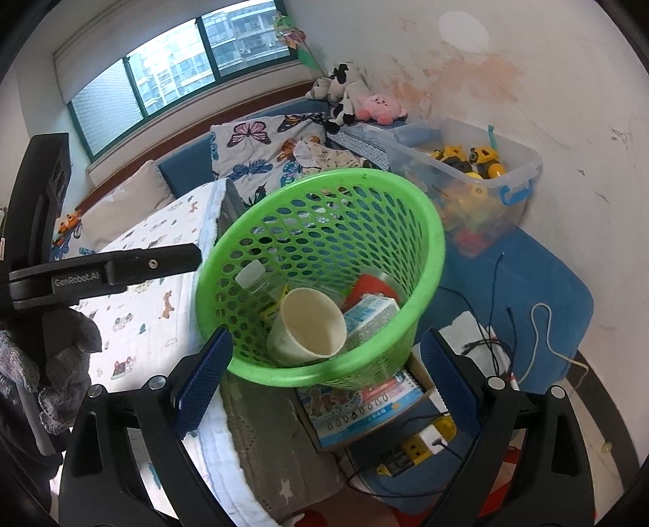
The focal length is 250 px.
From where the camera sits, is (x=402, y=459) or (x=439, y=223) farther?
(x=402, y=459)

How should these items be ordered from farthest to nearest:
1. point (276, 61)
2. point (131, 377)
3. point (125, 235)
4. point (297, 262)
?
point (276, 61)
point (125, 235)
point (297, 262)
point (131, 377)

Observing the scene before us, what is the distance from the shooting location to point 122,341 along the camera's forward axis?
254 mm

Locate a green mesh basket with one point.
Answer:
(426, 260)

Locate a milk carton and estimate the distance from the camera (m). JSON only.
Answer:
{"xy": [371, 318], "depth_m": 0.283}

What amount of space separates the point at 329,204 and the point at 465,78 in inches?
26.90

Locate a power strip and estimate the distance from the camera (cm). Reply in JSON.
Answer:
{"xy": [426, 442], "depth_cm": 28.5}

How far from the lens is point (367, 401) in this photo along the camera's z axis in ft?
1.206

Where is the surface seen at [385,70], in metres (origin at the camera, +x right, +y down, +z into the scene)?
(0.265, -0.858, 0.861)

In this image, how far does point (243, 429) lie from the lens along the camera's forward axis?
0.547ft

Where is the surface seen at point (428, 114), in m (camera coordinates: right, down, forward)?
(0.400, -0.576, 0.796)

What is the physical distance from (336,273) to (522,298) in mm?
448

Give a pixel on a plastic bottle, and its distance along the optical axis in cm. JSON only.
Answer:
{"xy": [252, 280], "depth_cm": 30.4}

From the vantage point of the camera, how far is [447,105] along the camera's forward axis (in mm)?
682

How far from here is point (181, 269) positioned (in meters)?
0.141

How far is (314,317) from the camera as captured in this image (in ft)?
0.837

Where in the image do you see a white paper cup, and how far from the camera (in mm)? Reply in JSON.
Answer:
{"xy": [306, 330], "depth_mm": 243}

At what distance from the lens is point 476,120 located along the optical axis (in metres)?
0.604

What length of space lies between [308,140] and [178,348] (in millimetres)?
1138

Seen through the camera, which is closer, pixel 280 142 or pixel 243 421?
pixel 243 421

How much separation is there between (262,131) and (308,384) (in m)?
1.203

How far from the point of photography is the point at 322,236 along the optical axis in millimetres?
389
